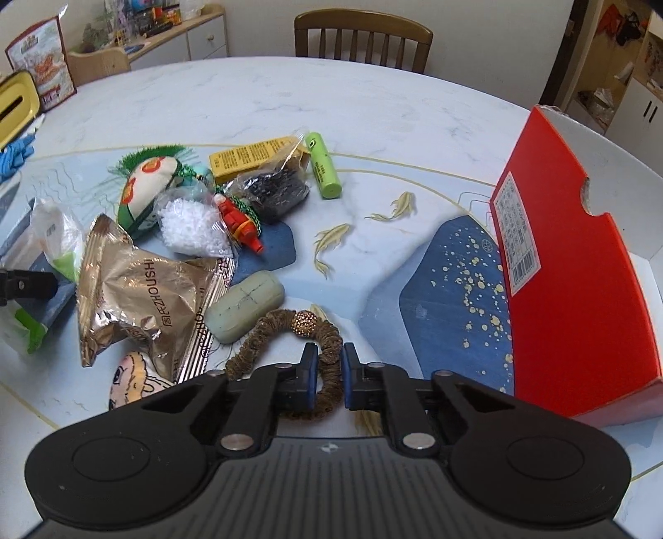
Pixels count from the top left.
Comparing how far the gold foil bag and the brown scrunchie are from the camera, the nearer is the gold foil bag.
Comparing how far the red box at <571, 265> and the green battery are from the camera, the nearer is the red box.
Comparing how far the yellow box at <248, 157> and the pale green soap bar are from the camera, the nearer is the pale green soap bar.
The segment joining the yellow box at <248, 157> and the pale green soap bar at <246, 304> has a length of 12.4 cm.
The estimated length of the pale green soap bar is 5.1 cm.
